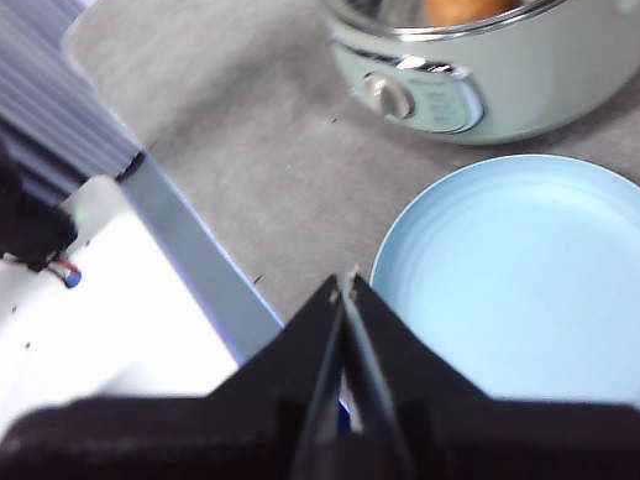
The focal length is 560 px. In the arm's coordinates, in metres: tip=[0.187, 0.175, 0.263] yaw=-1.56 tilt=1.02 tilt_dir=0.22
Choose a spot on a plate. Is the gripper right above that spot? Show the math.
Plate: at (539, 270)
Where the gripper would land: (477, 462)
Gap right in the image ~ 0.057 m
Gap up in the image ~ 0.109 m
Image right, in the arm's axes = (cos(yaw), sin(yaw)) = (cos(-1.56), sin(-1.56)) = (0.011, -1.000)
Image up, in the arm's axes = (-sin(yaw), cos(yaw)) = (1.000, 0.011)
Move = gap right * image right + gap up * image up = 0.057 * (0.011, -1.000) + 0.109 * (1.000, 0.011) = (0.110, -0.056) m
Goal = tip + move = (0.187, 0.175) + (0.110, -0.056) = (0.297, 0.119) m
Distance to move = sqrt(0.110**2 + (-0.056)**2) = 0.123 m
Lined up (within 0.02 m)? 0.123 >= 0.02, so no
